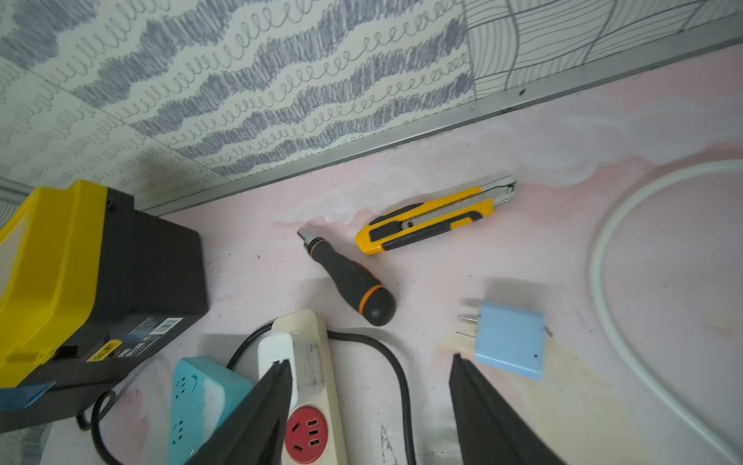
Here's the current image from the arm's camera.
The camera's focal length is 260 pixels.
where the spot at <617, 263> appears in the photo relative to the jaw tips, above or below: above
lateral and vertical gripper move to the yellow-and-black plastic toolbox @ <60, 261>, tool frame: left: 30.7 cm / down: 5.5 cm
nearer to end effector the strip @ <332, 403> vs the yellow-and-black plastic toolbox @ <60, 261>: strip
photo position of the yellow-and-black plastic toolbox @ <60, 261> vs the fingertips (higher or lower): higher
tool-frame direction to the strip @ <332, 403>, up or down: down
